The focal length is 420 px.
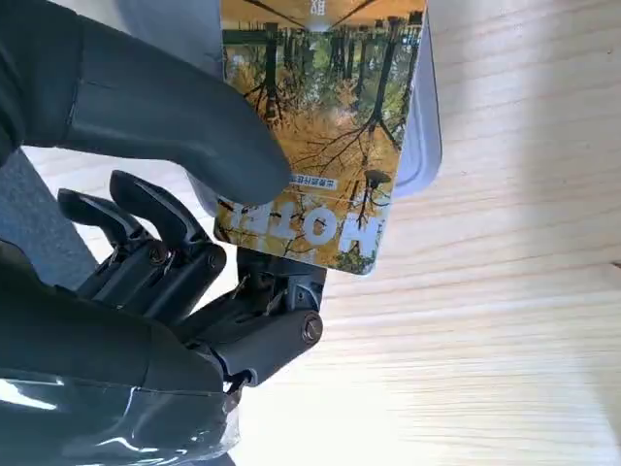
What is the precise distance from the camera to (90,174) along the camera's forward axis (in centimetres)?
19.1

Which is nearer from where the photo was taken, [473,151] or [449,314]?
[473,151]

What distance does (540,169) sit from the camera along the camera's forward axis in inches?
6.26

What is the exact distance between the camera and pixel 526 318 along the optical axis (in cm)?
20.4

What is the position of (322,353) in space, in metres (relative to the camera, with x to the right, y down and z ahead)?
(0.007, 0.070, 0.243)

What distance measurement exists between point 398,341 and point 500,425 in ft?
0.308

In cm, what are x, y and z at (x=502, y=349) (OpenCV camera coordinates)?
(9.7, 6.0, 21.9)

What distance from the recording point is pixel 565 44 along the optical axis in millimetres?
134

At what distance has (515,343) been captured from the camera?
215 millimetres

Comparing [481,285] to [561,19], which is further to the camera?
[481,285]

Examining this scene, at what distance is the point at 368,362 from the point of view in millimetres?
241

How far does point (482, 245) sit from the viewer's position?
0.182m

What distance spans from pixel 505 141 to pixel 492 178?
0.015m

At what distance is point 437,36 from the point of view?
0.137m

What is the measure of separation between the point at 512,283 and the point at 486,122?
0.079 m

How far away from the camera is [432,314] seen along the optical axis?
0.693ft

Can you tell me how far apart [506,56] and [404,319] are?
12.8cm

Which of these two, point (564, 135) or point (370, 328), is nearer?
point (564, 135)

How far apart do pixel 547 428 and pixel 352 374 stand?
0.118 meters

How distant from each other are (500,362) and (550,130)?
0.420ft

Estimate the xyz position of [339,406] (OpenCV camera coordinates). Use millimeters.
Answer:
(18, 112, 272)
